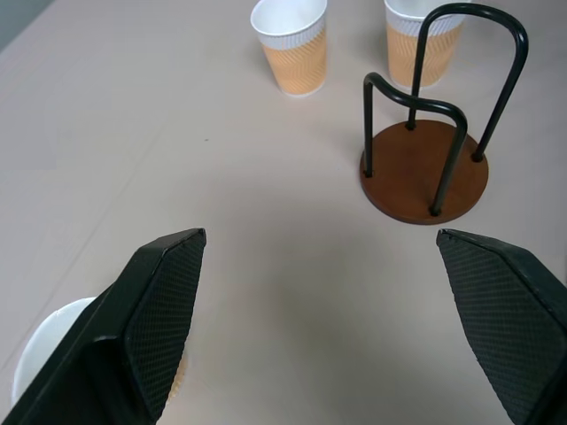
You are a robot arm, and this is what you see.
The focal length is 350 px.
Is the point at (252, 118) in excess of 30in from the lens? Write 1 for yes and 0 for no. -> 0
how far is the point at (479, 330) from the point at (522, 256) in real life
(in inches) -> It comes to 0.8in.
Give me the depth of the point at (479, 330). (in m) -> Its depth is about 0.083m.
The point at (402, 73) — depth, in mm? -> About 339mm.
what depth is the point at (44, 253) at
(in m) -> Looks like 0.363m.
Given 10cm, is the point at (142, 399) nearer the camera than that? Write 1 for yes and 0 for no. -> 1
